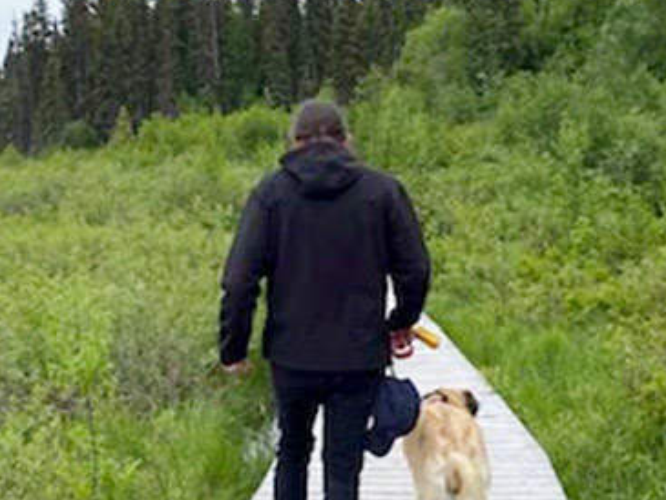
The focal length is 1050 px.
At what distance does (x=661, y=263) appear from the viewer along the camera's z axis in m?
13.3

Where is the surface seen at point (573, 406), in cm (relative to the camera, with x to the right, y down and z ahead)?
(193, 125, 839)

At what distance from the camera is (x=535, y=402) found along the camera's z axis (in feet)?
27.8

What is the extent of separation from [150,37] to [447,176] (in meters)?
48.9

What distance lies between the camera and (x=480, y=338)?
11407 millimetres

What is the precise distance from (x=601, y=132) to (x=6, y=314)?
19316 millimetres

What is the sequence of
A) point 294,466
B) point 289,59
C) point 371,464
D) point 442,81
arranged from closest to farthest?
point 294,466, point 371,464, point 442,81, point 289,59

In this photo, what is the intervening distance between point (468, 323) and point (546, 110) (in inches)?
773

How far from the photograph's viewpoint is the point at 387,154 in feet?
102

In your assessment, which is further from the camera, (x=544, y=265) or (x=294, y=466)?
(x=544, y=265)

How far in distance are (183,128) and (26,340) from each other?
3533cm

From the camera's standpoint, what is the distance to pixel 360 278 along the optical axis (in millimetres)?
3869

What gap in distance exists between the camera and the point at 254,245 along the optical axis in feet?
12.8

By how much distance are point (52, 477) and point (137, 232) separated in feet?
40.4

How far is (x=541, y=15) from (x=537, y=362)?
39053 millimetres

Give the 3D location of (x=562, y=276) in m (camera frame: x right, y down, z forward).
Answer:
(3.15, 0.36, 14.26)

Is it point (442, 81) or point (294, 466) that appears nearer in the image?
point (294, 466)

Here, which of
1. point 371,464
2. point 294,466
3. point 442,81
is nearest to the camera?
point 294,466

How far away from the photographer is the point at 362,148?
33890 millimetres

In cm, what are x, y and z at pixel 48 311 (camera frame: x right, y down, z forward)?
(-253, 54, 944)

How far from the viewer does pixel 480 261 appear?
1589 centimetres

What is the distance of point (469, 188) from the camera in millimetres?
24645

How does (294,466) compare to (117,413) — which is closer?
(294,466)
